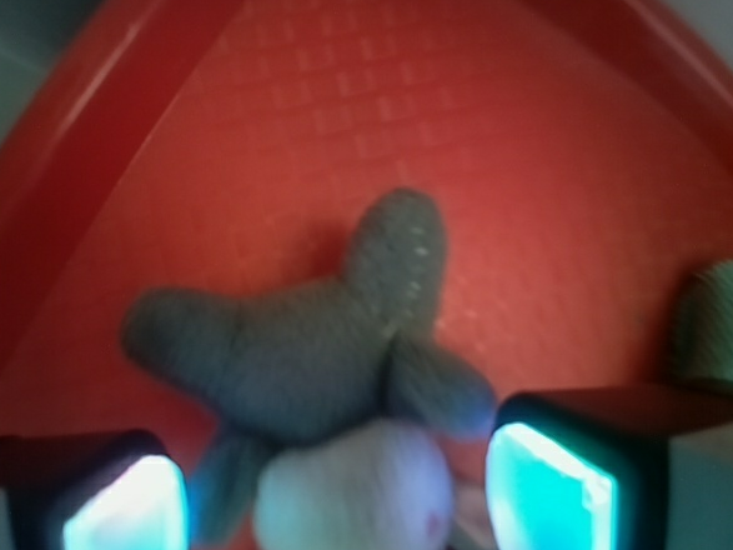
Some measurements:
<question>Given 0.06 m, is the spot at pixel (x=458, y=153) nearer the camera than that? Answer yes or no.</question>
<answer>no</answer>
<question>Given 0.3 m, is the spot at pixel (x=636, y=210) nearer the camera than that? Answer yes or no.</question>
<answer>yes</answer>
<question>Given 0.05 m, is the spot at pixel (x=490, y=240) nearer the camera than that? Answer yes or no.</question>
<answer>no</answer>
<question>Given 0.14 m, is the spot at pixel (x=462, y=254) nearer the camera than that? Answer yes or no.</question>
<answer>yes</answer>
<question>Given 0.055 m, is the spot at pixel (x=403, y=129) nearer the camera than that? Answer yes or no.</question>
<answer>no</answer>
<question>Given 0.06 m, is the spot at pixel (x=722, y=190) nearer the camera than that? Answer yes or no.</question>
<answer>no</answer>
